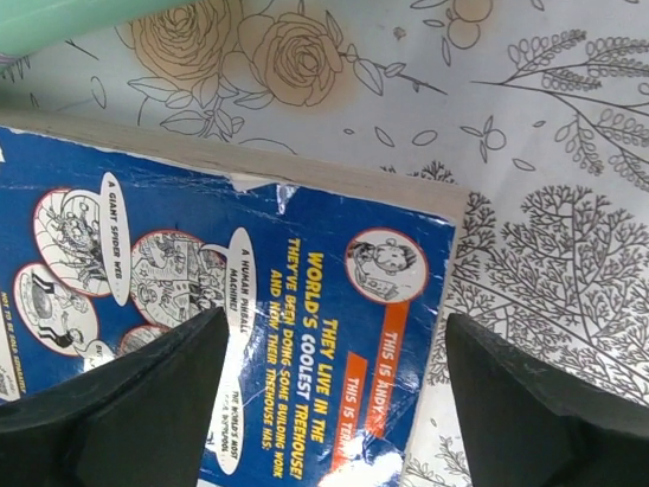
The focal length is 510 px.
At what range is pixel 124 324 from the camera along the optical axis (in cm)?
18.1

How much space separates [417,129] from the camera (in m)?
0.15

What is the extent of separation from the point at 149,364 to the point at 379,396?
0.262 feet

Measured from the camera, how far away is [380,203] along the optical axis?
130mm

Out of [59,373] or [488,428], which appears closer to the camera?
[488,428]

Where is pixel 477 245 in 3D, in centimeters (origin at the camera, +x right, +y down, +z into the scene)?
(4.8, 0.1, 15.7)

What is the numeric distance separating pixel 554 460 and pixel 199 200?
0.12 m

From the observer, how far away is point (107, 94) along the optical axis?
7.15 inches

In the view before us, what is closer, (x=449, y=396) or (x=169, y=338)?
(x=169, y=338)

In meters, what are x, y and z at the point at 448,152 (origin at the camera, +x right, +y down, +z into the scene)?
(0.037, -0.027, 0.150)

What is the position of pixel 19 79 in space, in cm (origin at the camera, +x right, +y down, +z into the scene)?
(-11.3, -6.0, 19.2)

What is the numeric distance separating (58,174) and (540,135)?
5.84 inches

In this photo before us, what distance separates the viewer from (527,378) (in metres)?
0.09

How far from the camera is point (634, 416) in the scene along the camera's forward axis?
2.87 inches

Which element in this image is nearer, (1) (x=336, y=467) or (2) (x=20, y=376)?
(1) (x=336, y=467)

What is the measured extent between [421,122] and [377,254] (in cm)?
4.3

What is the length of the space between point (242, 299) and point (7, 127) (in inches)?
3.63

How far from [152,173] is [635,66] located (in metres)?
0.14

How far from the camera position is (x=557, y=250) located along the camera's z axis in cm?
14.9

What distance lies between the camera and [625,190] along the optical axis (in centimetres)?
13.8

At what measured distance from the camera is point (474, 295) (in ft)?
0.53

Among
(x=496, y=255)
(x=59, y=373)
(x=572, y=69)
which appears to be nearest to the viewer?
(x=572, y=69)

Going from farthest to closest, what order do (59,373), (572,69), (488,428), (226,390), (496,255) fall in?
(59,373), (226,390), (496,255), (572,69), (488,428)
